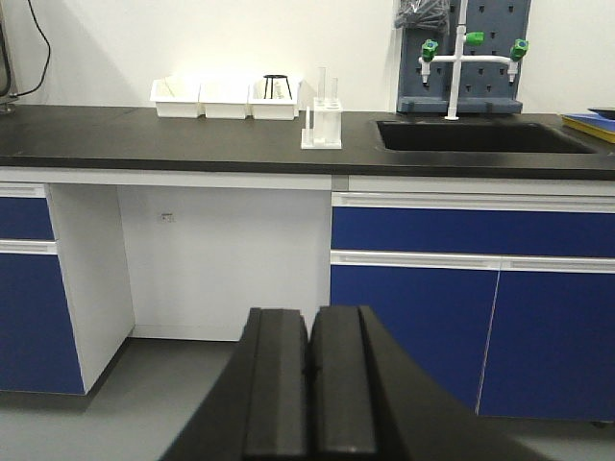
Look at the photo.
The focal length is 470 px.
So is the point at 247,311 further from the camera than 4 m, would you say? Write 1 for yes and 0 for no.
Answer: 0
Which is the far one, the point at 335,428 or the point at 181,142?
Answer: The point at 181,142.
Find the distance between the point at 442,56 and the camera.
Answer: About 1.59 m.
which one closer to camera, the point at 238,312 or the point at 68,277?
Answer: The point at 68,277.
